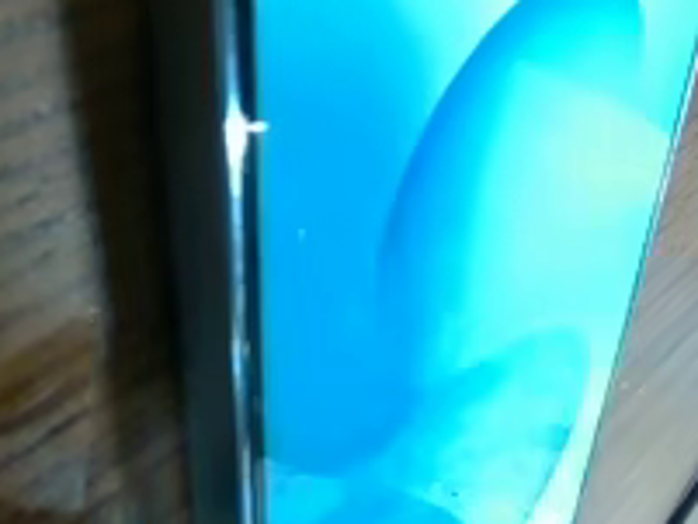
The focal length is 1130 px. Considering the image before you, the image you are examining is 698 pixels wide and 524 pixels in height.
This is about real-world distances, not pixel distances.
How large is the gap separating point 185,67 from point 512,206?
0.148 ft

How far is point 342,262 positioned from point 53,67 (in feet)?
0.089

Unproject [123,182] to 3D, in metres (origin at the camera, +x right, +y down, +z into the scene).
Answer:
(-0.014, -0.005, 0.072)

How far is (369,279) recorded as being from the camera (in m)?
0.087

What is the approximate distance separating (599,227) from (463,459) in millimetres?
30

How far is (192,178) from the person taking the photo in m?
0.070

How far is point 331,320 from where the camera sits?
0.278 feet

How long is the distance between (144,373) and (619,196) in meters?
0.065

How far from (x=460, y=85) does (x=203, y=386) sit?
0.096ft

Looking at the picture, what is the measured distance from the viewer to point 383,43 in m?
0.073

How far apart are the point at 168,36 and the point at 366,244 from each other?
2.5 cm

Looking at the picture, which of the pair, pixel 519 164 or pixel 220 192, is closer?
pixel 220 192

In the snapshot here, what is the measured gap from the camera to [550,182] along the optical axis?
10.8 centimetres

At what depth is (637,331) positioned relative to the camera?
19.2cm

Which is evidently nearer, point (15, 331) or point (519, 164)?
point (15, 331)

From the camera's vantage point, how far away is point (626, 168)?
0.407 ft

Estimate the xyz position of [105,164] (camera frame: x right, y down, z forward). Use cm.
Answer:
(-1.5, -0.6, 7.0)

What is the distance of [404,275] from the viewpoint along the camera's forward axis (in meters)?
0.091

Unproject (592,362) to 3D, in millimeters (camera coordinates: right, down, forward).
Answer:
(31, 13, 147)

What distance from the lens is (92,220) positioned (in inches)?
2.80

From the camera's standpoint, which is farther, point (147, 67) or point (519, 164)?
point (519, 164)
